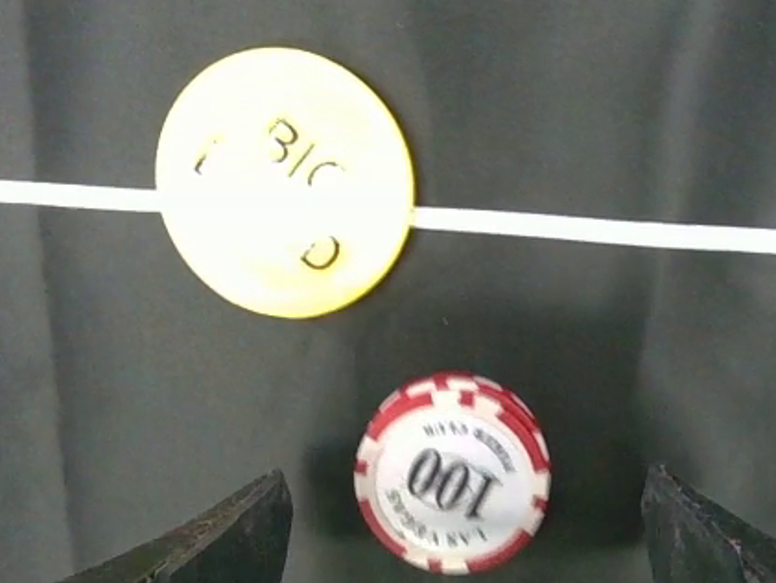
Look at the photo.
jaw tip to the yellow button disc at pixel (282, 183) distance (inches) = 2.8
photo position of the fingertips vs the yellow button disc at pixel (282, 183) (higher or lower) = lower
